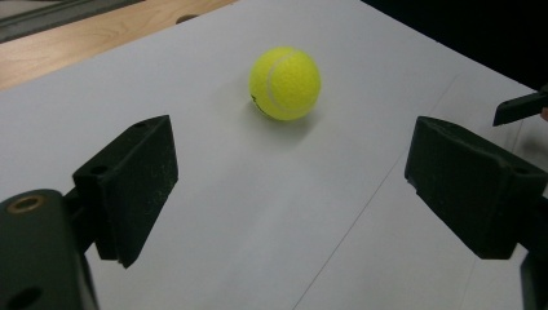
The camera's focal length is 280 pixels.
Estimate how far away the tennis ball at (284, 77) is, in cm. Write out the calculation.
True span ≈ 6.2 cm
Endpoints: (284, 47), (284, 119)
Span in pixels = 119 - 47 = 72 px
Depth = focal length × true span / span in pixels = 280 × 6.2 / 72 = 24.1 cm
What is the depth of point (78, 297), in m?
0.043
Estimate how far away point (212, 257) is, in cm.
19.1
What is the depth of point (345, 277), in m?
0.200
